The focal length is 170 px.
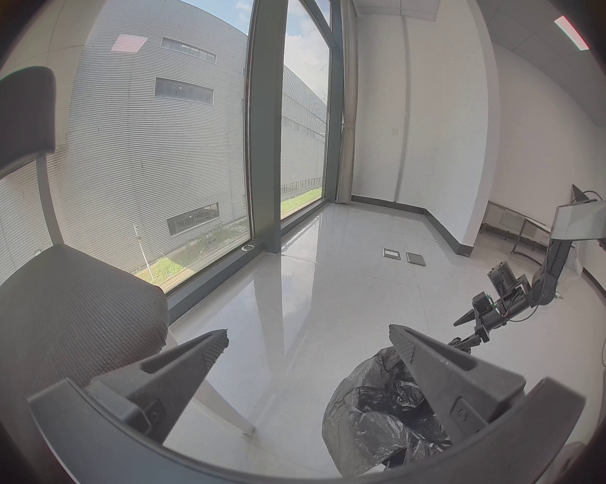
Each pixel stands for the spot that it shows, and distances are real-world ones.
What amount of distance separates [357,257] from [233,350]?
0.809 metres

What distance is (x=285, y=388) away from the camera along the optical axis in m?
0.376

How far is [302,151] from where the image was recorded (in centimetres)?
140.0

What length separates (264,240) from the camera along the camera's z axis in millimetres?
988

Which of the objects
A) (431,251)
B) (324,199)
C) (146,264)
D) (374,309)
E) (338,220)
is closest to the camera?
(146,264)

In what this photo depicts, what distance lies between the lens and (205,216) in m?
0.689

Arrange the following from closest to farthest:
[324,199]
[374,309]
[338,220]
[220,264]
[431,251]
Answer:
[374,309]
[220,264]
[431,251]
[338,220]
[324,199]

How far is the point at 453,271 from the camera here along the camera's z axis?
0.889 meters

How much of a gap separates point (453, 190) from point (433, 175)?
670mm

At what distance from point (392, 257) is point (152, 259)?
1225 millimetres

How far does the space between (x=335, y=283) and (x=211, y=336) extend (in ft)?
2.468

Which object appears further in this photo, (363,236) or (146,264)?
(363,236)

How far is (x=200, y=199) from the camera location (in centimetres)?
64.5

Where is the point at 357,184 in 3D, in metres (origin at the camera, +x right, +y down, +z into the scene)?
(0.741, -0.795, 2.269)

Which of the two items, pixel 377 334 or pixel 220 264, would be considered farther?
pixel 220 264

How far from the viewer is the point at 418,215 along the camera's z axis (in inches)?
79.02

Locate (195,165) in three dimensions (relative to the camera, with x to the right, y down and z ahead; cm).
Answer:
(-42.2, -29.9, 58.2)

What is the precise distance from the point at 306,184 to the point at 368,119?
4.307ft

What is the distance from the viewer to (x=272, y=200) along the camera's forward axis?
868 millimetres

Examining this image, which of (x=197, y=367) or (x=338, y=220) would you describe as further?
(x=338, y=220)

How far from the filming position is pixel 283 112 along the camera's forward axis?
100.9cm

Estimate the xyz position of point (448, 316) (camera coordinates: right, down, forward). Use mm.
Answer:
(633, 320, 582)

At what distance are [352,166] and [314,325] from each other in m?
1.952
